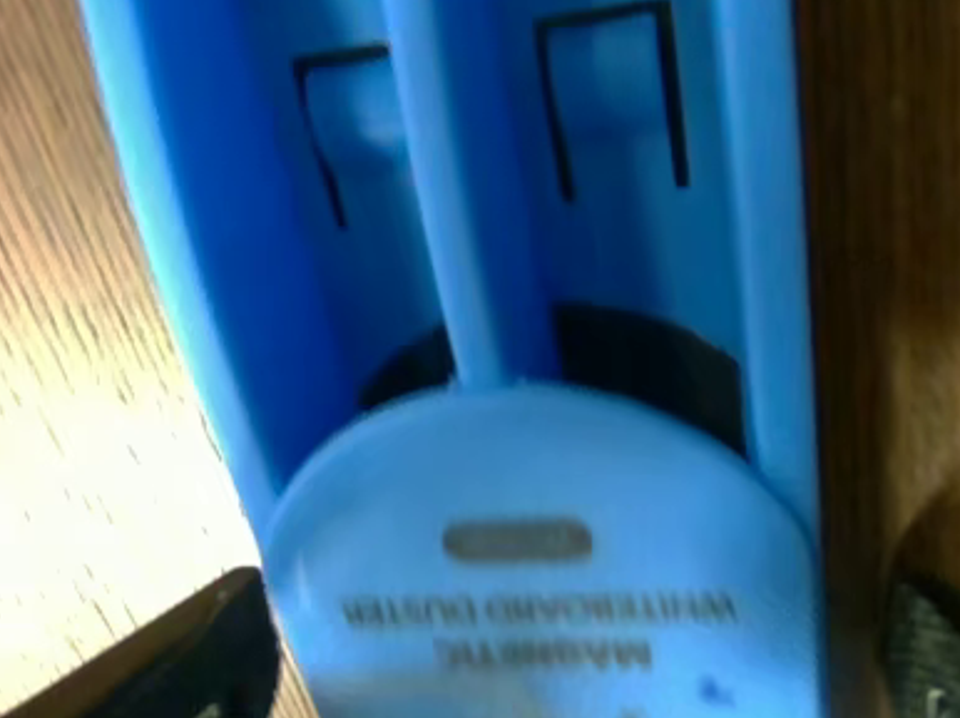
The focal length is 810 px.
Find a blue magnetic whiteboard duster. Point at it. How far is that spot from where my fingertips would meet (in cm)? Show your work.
Where the fingertips would meet: at (582, 608), depth: about 9.5 cm
Blue magnetic whiteboard duster: at (446, 68), depth: about 6.0 cm
Ahead = object depth - fingertip depth = 6.0 - 9.5 = -3.5 cm
Right of the fingertips: about -1.0 cm
Down from the fingertips: about -5.3 cm
Total distance = sqrt(ahead^2 + right^2 + down^2) = sqrt((-3.5)^2 + (-1.0)^2 + (-5.3)^2) = 6.4 cm
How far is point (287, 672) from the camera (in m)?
0.118
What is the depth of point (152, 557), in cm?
11.2
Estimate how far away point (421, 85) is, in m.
0.060
